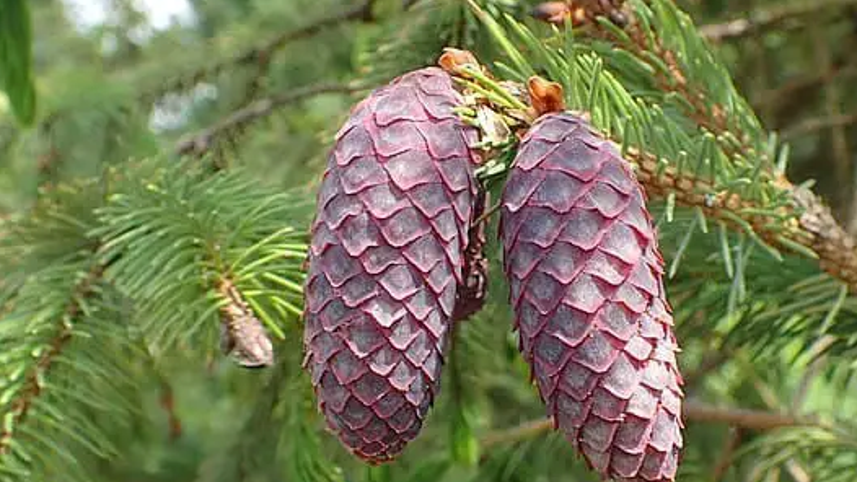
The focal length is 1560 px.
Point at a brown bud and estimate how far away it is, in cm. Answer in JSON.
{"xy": [243, 329], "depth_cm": 26.0}
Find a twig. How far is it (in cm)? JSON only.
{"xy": [686, 409], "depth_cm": 36.8}
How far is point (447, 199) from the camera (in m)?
0.234
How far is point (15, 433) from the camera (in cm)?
29.0
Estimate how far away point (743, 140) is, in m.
0.289
